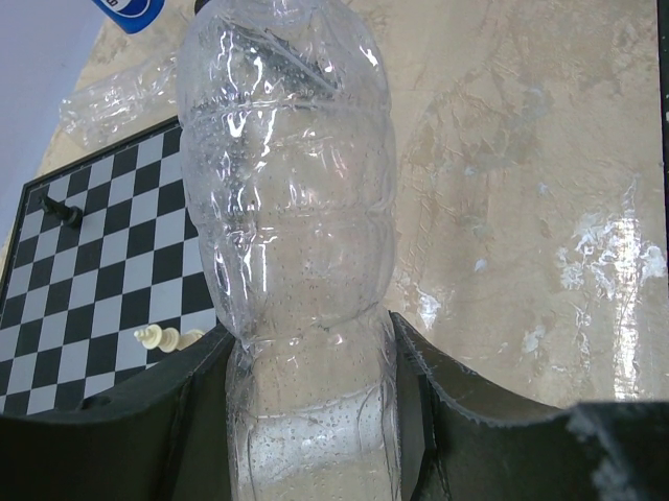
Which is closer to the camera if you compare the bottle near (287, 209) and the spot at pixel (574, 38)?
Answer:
The bottle near (287, 209)
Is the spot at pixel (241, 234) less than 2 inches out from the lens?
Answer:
No
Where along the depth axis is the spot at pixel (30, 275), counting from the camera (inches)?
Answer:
Around 17.5 inches
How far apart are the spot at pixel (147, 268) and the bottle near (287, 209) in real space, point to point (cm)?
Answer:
Around 33.8 centimetres
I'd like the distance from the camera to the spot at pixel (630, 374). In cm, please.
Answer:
Around 23.2 centimetres
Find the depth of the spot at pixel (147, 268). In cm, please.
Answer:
Around 37.8 centimetres
